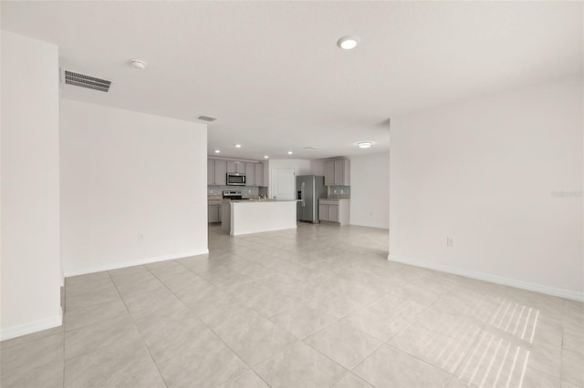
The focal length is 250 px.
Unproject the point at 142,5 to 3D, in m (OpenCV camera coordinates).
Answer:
(-1.03, -1.31, 1.75)

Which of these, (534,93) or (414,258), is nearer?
(534,93)

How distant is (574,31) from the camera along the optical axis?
2.01 meters

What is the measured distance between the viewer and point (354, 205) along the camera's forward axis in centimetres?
930

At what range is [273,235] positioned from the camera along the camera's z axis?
6922 mm

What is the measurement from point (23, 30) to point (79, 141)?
183 cm

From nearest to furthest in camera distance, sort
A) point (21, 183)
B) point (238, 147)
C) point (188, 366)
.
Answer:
1. point (188, 366)
2. point (21, 183)
3. point (238, 147)

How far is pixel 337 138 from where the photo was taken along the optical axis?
608cm

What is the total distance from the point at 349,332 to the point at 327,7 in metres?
2.50

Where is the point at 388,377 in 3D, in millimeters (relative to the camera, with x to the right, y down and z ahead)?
(610, 1165, 1599)

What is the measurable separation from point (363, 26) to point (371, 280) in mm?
2890

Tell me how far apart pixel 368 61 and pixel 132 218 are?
4.02 m

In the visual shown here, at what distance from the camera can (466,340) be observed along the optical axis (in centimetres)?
201

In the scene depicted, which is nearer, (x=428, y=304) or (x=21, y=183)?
(x=21, y=183)

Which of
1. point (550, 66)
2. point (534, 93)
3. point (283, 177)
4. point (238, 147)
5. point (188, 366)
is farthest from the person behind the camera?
point (283, 177)

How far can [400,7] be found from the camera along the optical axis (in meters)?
1.75

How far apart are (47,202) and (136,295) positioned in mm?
1331

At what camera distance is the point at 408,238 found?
4.16 metres

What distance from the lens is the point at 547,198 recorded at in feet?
9.72

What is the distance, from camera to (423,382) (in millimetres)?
1548

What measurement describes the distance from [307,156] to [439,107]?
18.8 ft

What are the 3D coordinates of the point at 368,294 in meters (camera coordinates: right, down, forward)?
(0.88, 1.17, 2.92)

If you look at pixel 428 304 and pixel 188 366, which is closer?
pixel 188 366
